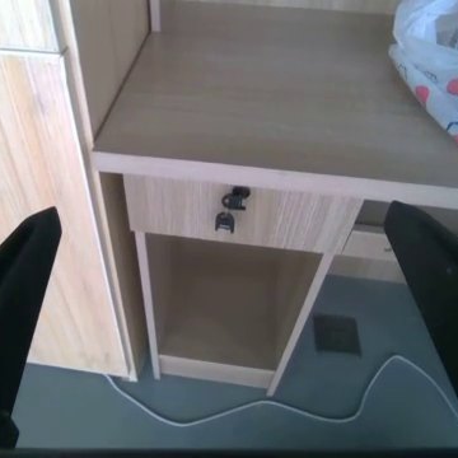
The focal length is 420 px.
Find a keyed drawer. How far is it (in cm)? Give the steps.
Position in the image: (302, 222)
Opposite edges: (127, 202), (351, 227)
Size in pixels = sqrt((351 - 127)**2 + (227 - 202)**2) = 225 px
Physical size ~ 27.6 cm
Distance = focal length * physical size / size in pixels = 420 * 27.6 / 225 = 51.5 cm
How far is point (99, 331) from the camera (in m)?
0.749
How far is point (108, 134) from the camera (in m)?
0.475
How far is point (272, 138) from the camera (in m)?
0.475
